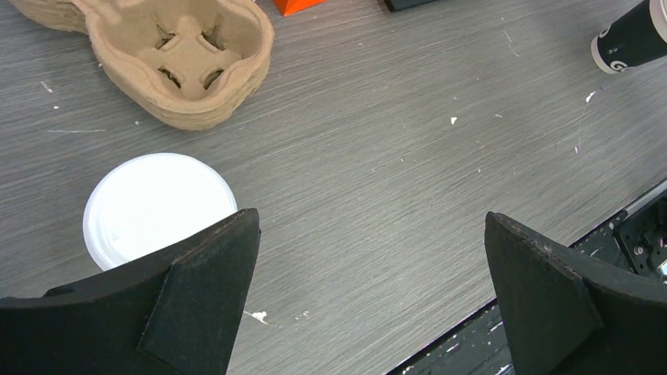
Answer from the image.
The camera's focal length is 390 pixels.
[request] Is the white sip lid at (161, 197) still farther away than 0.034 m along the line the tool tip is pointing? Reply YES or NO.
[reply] YES.
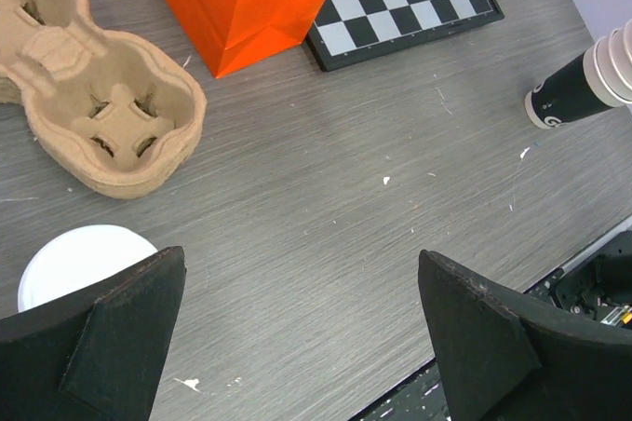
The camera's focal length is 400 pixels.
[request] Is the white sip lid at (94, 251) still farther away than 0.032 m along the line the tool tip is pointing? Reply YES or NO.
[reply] YES.
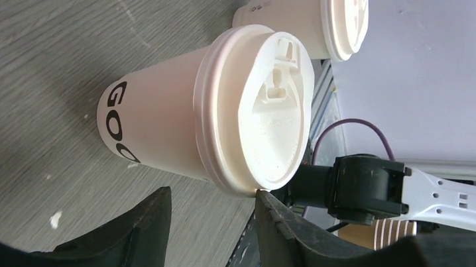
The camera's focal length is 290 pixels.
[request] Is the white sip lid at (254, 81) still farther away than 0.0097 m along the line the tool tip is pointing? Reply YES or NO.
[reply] YES.
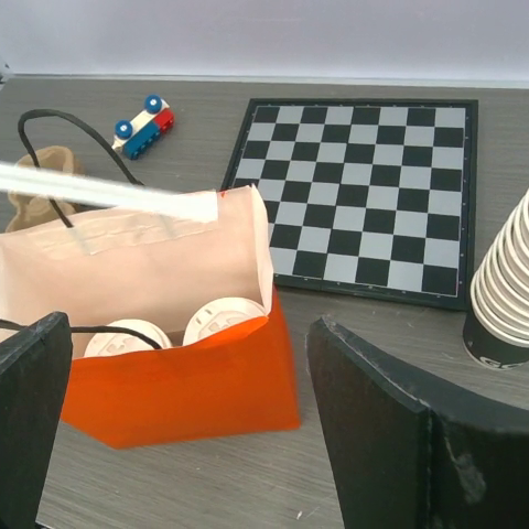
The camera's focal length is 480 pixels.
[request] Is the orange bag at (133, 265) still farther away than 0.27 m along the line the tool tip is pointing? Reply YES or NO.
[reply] NO.
